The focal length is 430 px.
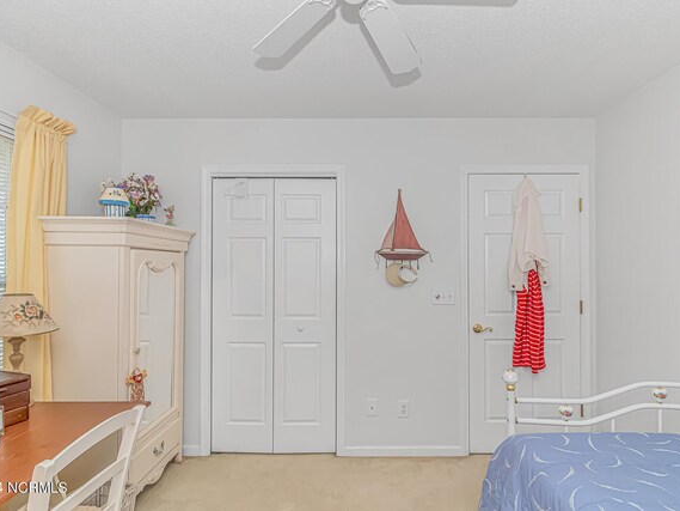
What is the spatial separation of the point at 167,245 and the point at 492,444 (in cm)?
266

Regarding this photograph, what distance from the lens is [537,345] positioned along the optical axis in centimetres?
293

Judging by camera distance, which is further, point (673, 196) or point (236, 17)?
point (673, 196)

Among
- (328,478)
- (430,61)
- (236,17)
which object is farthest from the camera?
(328,478)

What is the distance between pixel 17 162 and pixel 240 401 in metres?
2.05

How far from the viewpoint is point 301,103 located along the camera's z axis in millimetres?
2827

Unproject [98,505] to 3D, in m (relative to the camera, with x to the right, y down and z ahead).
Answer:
(-1.21, 1.25, 2.14)

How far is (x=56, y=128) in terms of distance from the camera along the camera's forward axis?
237cm

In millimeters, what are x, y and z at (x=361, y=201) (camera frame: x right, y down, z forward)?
(158, -393, 3121)

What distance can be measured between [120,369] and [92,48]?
1.64 metres

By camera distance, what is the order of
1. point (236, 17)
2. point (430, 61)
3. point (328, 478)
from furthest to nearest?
point (328, 478), point (430, 61), point (236, 17)

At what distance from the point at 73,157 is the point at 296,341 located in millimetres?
1885

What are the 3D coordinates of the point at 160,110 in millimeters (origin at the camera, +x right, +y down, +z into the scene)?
(-1244, -1003, 2967)

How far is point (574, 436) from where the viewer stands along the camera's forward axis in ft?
6.39

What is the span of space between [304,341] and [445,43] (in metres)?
2.14

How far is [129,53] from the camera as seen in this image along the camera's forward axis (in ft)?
7.13

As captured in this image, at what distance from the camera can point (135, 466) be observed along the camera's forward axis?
2384 millimetres

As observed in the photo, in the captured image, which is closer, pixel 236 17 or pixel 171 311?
pixel 236 17

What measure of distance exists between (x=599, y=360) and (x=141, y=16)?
3452mm

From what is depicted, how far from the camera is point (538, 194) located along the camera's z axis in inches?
121

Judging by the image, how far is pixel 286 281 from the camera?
10.4 ft

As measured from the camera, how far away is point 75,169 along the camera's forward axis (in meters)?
2.64
